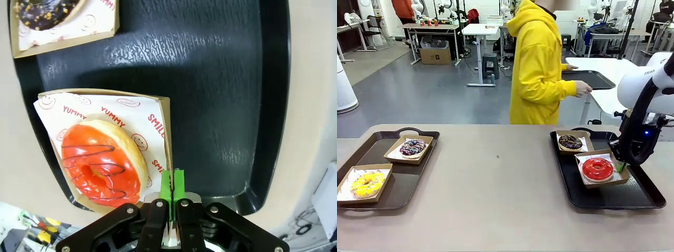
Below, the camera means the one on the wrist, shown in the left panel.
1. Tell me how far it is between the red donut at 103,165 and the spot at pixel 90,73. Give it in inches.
I'd say 4.1 inches.
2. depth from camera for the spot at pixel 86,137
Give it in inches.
Estimated at 5.5 inches.
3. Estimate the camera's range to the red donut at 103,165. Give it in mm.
I'd say 144 millimeters.
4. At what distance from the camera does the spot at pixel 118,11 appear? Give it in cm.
About 14.8 centimeters from the camera.
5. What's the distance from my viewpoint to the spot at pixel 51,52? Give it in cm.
17.7 centimeters.
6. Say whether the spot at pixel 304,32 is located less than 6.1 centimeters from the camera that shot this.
No.
